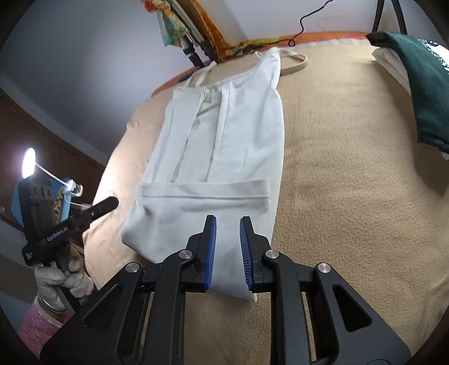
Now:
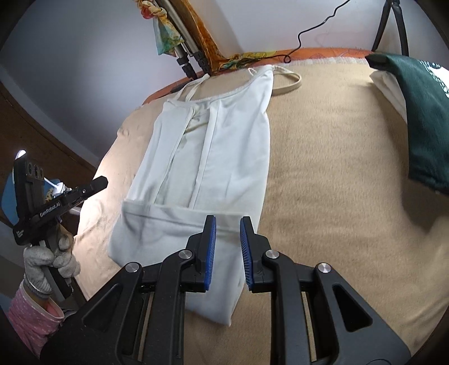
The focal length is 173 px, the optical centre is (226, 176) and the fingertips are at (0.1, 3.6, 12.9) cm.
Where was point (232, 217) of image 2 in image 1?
[253, 183]
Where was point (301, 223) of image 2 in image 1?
[321, 188]
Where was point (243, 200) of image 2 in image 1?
[262, 169]
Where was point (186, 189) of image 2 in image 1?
[203, 166]
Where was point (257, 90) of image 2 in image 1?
[266, 70]
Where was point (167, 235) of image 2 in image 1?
[186, 212]
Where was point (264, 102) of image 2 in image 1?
[274, 81]
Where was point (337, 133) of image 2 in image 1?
[346, 105]
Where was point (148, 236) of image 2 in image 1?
[165, 215]
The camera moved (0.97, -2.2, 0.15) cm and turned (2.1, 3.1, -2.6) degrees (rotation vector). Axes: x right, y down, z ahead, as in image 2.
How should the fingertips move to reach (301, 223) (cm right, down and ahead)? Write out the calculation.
Same point in image 1: (321, 188)
Lens distortion: too large to triangulate
Estimated depth ~ 13.7 cm
Right of the camera ~ 6.5 cm
Down from the camera ~ 4.1 cm
Offset = (right, down, depth) - fingertips = (6.5, 4.1, 13.7) - (0.1, 3.6, 12.9) = (6.4, 0.5, 0.8) cm
Is that point where the fingertips would close? no
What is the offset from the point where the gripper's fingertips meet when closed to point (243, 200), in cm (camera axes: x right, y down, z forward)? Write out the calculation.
Same point in image 1: (262, 169)
Lens distortion: small
Corrected for the turn = (262, 169) rotated by (-2.1, -3.1, 2.6) degrees = (252, 177)
Parallax in y = 177 - 200 = -23 px
Pixels from centre = 177 - 176 = 1 px
Depth = (focal length * move down - pixels from centre * move ahead) / parallax = (173 * (-2.2) - 1 * 0.15) / (-23) = (-380.6 - 0.15) / (-23) = -380.75 / (-23) = 16.6 cm
Right of the camera = (x - centre x) * depth / focal length = (243 - 226) * 16.6 / 173 = 1.6 cm
Down from the camera = (y - centre y) * depth / focal length = (200 - 176) * 16.6 / 173 = 2.3 cm
Offset = (right, down, depth) - fingertips = (1.6, 2.3, 16.6) - (0.1, 3.6, 12.9) = (1.5, -1.3, 3.7) cm
Is that point where the fingertips would close? no
